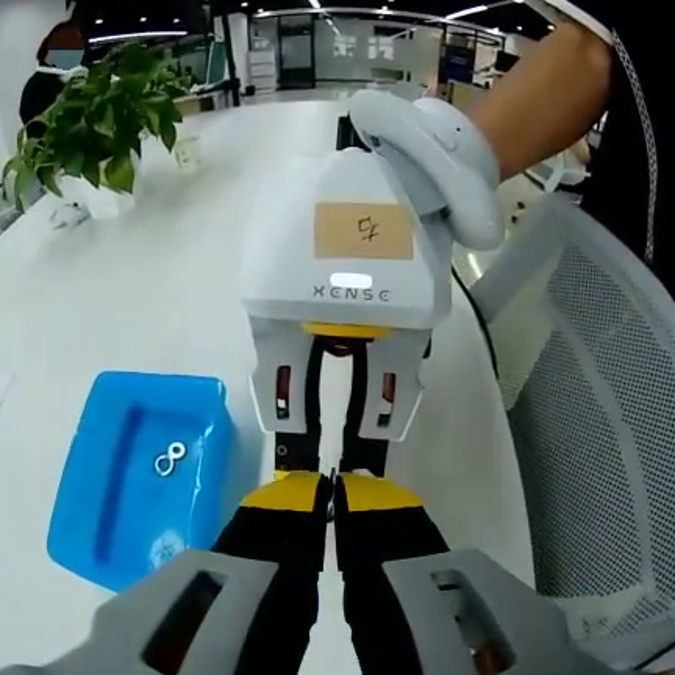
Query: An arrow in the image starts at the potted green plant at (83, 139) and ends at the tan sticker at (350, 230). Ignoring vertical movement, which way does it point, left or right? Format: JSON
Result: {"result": "right"}
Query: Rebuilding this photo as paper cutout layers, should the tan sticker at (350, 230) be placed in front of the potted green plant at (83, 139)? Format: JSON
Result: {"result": "yes"}
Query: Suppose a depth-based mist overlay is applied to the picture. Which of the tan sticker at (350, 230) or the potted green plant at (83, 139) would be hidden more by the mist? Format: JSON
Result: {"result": "the potted green plant"}
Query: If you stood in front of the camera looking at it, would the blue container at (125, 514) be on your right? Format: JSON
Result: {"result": "yes"}
